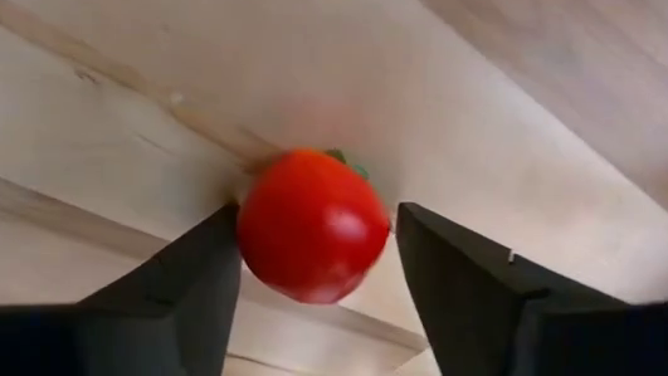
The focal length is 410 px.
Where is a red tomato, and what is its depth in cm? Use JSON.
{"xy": [313, 216], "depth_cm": 8.6}
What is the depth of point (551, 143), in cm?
10.7
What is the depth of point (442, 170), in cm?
10.9
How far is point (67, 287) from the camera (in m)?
0.12
